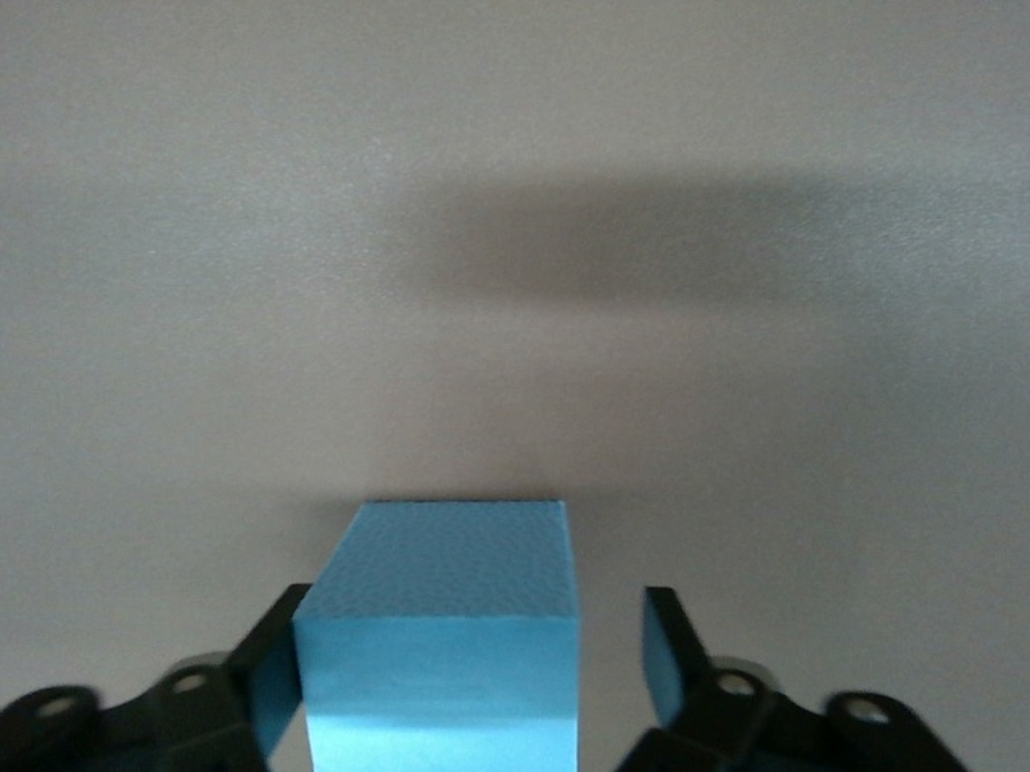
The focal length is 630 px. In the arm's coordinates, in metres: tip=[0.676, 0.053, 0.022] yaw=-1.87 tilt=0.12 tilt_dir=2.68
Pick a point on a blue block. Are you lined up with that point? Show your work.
Blue block: at (438, 620)
Going straight down, the gripper lands at: (480, 628)
Offset right in the picture ≈ -0.006 m
Offset up in the picture ≈ 0.022 m
Picture right, in the arm's axes = (cos(yaw), sin(yaw)) = (cos(-1.87), sin(-1.87)) = (-0.295, -0.956)
Picture up, in the arm's axes = (-sin(yaw), cos(yaw)) = (0.956, -0.295)
Move = offset right × picture right + offset up × picture up = -0.006 × (-0.295, -0.956) + 0.022 × (0.956, -0.295) = (0.023, -0.001) m
Target = tip + move = (0.676, 0.053) + (0.023, -0.001) = (0.699, 0.052) m
Distance to move = √(0.023² + (-0.001)²) = 0.023 m
Lined up (within 0.02 m)? 0.023 ≥ 0.02, so no
